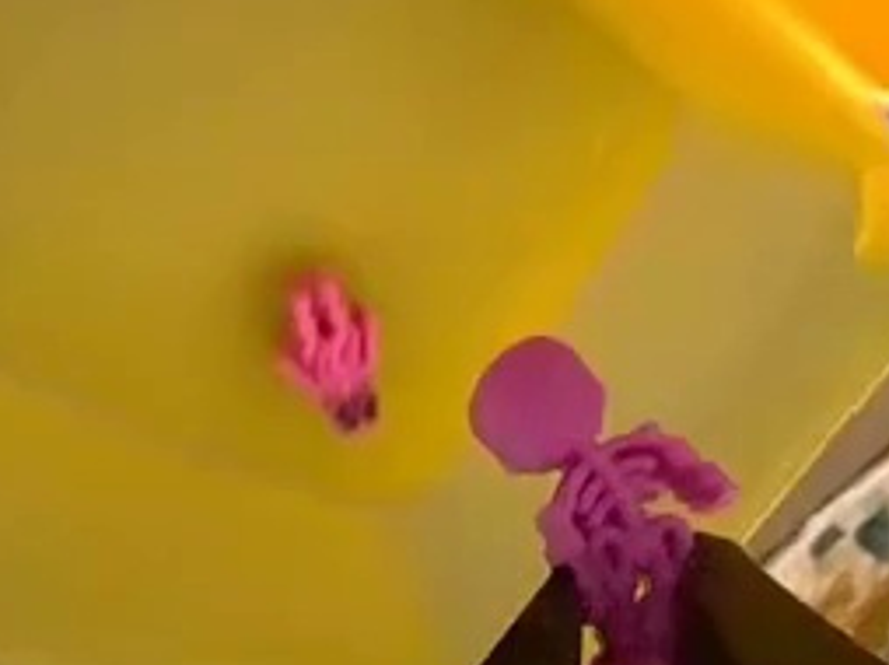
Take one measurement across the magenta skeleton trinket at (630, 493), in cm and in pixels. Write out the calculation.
True size ≈ 1.7 cm
Endpoints: (541, 534), (707, 459)
Apparent size = √((707 - 541)² + (534 - 459)²) = 182 px
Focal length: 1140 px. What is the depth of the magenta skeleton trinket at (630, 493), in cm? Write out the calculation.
Distance from the camera = focal length · true size / apparent size = 1140 · 1.7 / 182 = 10.6 cm
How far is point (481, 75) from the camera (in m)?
0.20
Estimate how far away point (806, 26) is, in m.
0.15
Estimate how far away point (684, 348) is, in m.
0.22
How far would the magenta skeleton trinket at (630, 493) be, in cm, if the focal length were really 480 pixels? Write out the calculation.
Distance from the camera = focal length · true size / apparent size = 480 · 1.7 / 182 = 4.5 cm
